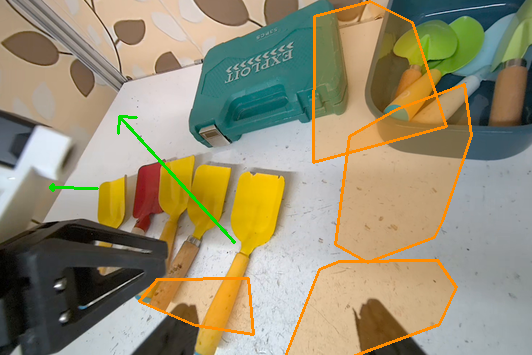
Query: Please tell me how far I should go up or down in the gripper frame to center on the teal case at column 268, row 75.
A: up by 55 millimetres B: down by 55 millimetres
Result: A
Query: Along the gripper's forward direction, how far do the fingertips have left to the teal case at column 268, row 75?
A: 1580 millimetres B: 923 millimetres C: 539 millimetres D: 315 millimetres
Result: D
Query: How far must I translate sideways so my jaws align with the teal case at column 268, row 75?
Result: left by 8 millimetres
